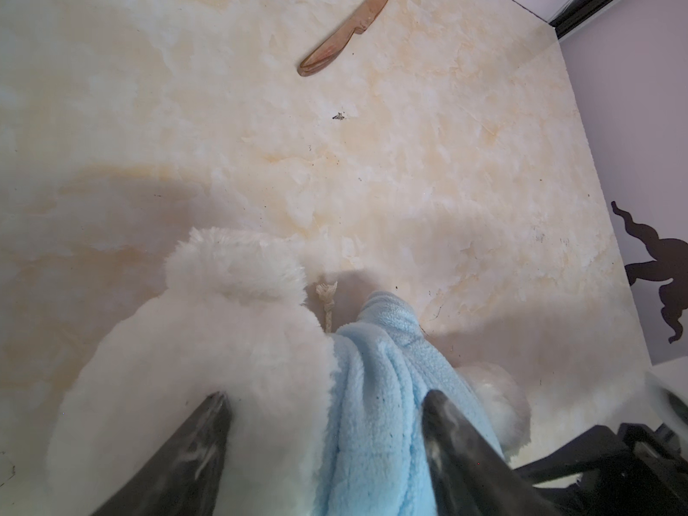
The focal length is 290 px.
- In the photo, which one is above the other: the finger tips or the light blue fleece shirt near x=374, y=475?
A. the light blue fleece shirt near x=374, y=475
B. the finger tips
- B
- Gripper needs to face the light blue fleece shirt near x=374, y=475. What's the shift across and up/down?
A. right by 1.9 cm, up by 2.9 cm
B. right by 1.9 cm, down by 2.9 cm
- B
